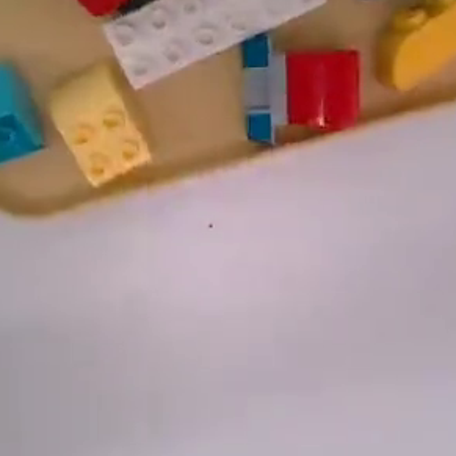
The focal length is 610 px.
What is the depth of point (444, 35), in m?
0.265
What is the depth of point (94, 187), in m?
0.311
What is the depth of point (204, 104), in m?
0.300
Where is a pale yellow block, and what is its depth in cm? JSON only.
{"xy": [91, 113], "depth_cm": 28.5}
